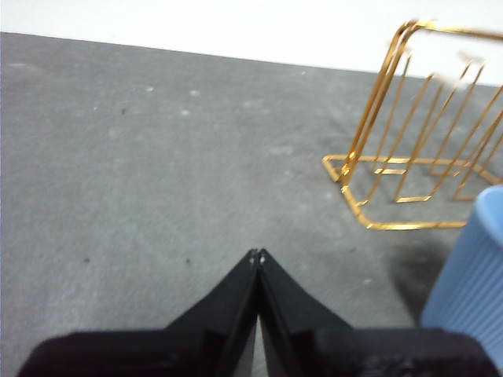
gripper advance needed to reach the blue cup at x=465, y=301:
6.4 centimeters.
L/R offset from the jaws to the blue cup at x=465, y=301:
12.6 centimeters right.
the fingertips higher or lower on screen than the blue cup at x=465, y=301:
Higher.
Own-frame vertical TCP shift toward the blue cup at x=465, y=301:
Down.
